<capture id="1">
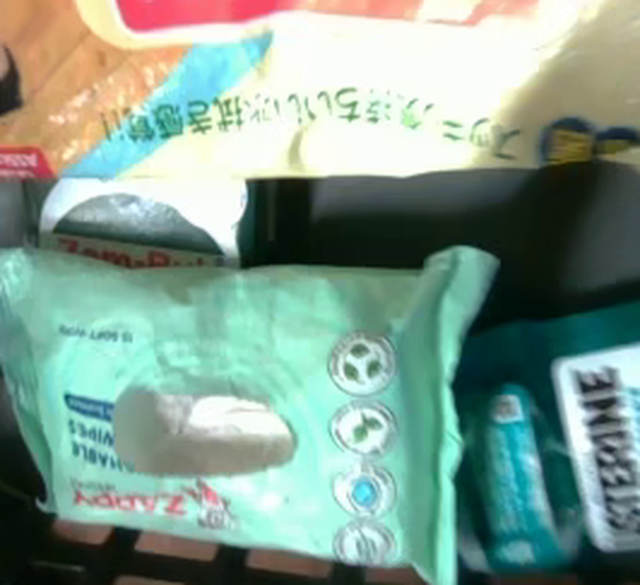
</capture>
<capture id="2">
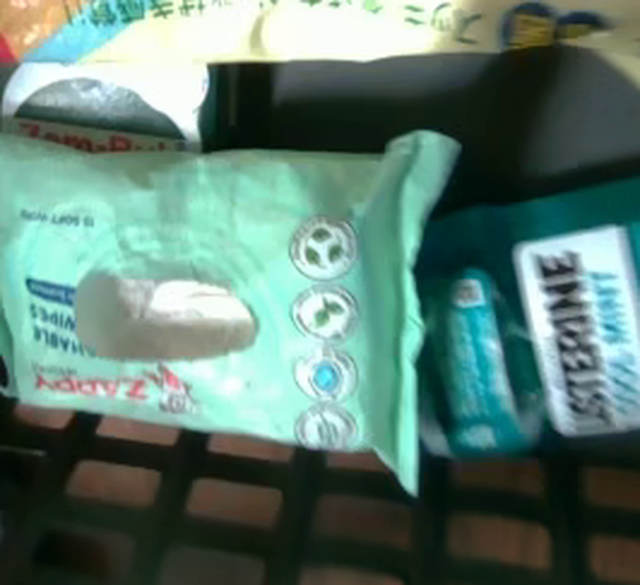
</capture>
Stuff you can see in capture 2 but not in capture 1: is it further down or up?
Down
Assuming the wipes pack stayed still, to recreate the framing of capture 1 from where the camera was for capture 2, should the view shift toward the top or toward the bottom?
Toward the top
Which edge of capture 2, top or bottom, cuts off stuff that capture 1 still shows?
Top
